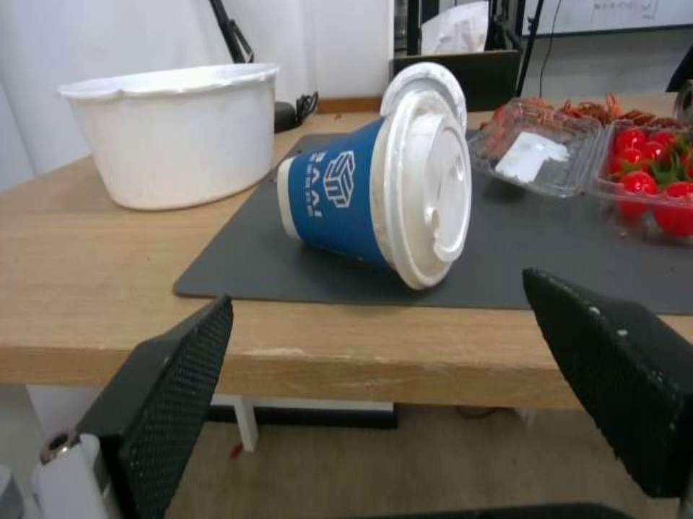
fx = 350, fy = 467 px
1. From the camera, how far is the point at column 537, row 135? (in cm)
~39.9 centimetres.
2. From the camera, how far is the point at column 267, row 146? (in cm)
~42.3 centimetres.
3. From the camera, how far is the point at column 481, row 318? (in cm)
~20.5 centimetres.
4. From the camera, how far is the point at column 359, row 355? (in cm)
~19.0 centimetres.
